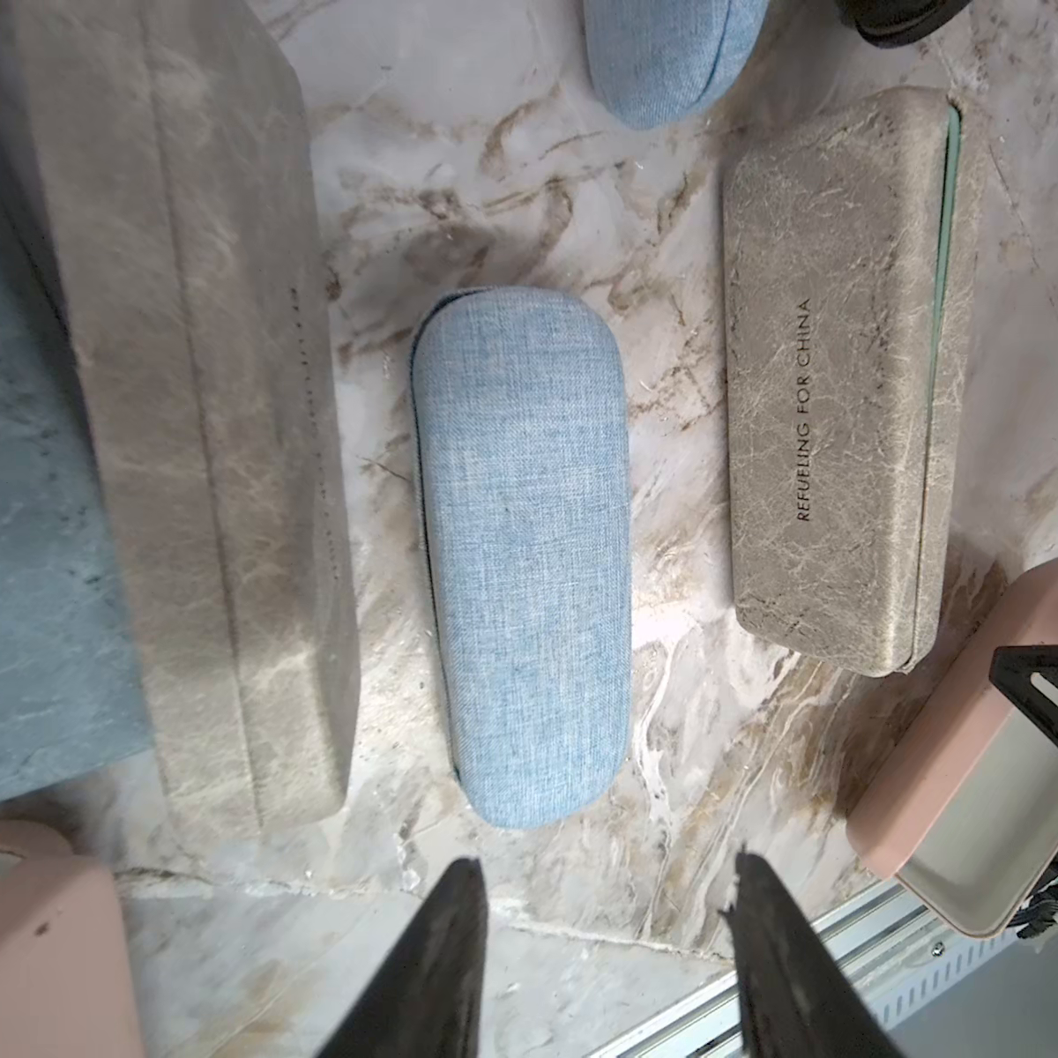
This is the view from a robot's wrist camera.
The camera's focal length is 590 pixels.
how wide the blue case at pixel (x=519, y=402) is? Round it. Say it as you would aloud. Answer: Six centimetres.
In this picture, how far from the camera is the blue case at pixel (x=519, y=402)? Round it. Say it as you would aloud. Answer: Sixteen centimetres.
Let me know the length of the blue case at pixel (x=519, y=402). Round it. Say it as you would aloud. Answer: Fifteen centimetres.
